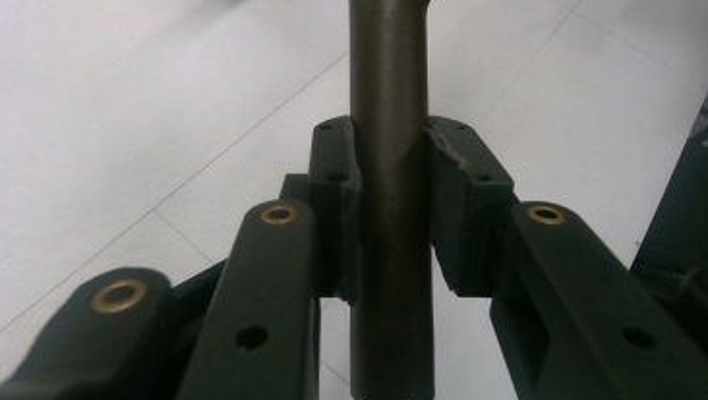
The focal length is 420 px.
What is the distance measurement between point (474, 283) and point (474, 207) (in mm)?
16

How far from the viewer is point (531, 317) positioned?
7.3 centimetres

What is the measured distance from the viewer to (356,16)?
93mm

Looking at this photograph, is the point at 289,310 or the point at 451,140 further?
the point at 451,140

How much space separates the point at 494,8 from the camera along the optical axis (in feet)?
0.982

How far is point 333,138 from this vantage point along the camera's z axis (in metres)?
0.096

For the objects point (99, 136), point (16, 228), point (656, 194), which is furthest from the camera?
point (656, 194)

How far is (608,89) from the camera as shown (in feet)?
0.899

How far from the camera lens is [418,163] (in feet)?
0.316

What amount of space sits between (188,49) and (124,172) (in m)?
0.088

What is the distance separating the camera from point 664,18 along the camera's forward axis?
1.043ft

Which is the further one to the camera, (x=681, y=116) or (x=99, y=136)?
(x=681, y=116)

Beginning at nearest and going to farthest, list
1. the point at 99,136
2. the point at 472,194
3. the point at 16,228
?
the point at 472,194 → the point at 16,228 → the point at 99,136

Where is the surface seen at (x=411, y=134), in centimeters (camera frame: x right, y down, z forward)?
(1.3, -1.5, 9.5)

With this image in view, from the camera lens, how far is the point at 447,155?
3.50 inches

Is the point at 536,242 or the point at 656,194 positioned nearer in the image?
the point at 536,242

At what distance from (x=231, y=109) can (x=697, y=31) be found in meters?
0.352

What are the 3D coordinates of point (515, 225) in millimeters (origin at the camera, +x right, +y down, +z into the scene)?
(29, 4, 75)

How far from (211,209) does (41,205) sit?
0.253 feet

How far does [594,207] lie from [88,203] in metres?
0.261

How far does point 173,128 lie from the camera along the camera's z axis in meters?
0.224

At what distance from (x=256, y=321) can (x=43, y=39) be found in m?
0.273

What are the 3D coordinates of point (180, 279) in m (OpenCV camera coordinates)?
(-0.077, 0.035, 0.189)
